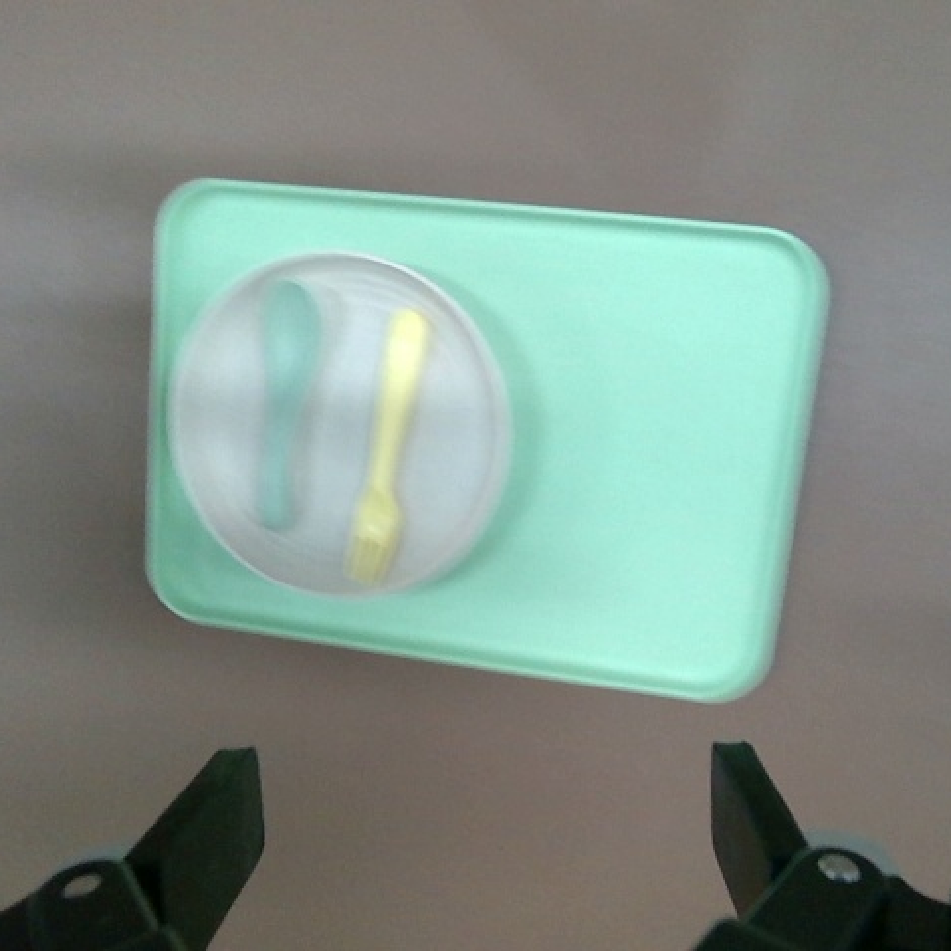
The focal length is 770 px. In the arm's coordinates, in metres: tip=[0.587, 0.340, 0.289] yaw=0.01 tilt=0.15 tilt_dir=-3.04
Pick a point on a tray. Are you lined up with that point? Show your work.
Tray: at (654, 341)
Spot straight below the gripper: (589, 518)
Error right in the image ≈ 0.036 m
Error up in the image ≈ 0.100 m
Image right, in the arm's axes = (cos(yaw), sin(yaw)) = (cos(0.01), sin(0.01)) = (1.000, 0.010)
Image up, in the arm's axes = (-sin(yaw), cos(yaw)) = (-0.010, 1.000)
Move = error right × image right + error up × image up = 0.036 × (1.000, 0.010) + 0.100 × (-0.010, 1.000) = (0.035, 0.100) m
New position = tip + move = (0.587, 0.340) + (0.035, 0.100) = (0.622, 0.440) m
Distance to move = √(0.035² + 0.100²) = 0.106 m
Lined up (within 0.02 m)? 0.106 ≥ 0.02, so no
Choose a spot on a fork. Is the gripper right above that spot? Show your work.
Fork: at (377, 520)
Spot straight below the gripper: (589, 518)
Error right in the image ≈ -0.124 m
Error up in the image ≈ -0.002 m
Image right, in the arm's axes = (cos(yaw), sin(yaw)) = (cos(0.01), sin(0.01)) = (1.000, 0.010)
Image up, in the arm's axes = (-sin(yaw), cos(yaw)) = (-0.010, 1.000)
Move = error right × image right + error up × image up = -0.124 × (1.000, 0.010) + (-0.002) × (-0.010, 1.000) = (-0.124, -0.003) m
New position = tip + move = (0.587, 0.340) + (-0.124, -0.003) = (0.463, 0.337) m
Distance to move = √((-0.124)² + (-0.003)²) = 0.124 m
Lined up (within 0.02 m)? 0.124 ≥ 0.02, so no
